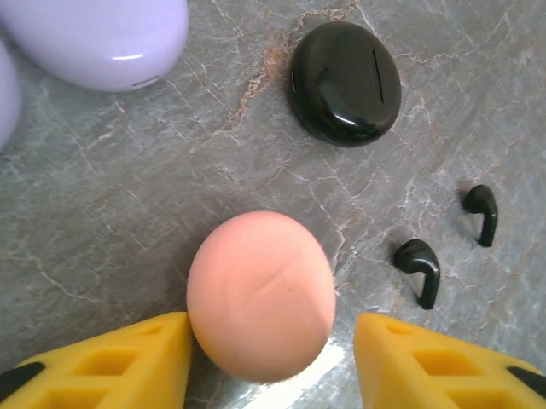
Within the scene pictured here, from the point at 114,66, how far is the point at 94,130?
21mm

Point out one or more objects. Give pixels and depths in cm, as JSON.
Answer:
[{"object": "round salmon-pink matte charging case", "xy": [260, 294], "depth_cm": 9.3}, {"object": "glossy black oval charging case", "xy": [345, 83], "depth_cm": 12.2}]

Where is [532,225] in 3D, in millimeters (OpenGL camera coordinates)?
(162, -12, -204)

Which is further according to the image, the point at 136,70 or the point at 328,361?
the point at 328,361

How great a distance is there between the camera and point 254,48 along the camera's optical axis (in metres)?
0.13

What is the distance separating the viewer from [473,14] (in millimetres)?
207

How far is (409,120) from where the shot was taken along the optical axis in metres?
0.17

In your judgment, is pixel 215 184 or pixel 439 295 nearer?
pixel 215 184

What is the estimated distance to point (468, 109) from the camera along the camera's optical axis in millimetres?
190

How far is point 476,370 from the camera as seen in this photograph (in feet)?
0.21

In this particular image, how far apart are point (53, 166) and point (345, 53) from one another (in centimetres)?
10.5

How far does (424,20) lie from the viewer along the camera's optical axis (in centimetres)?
18.3

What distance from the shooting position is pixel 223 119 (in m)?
0.12

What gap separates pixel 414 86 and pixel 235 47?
0.10 meters

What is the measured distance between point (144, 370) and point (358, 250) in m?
0.10

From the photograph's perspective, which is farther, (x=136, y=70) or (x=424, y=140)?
(x=424, y=140)

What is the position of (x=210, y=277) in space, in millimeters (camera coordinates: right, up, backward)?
(-16, -19, -89)

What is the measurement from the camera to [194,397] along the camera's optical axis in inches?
3.98
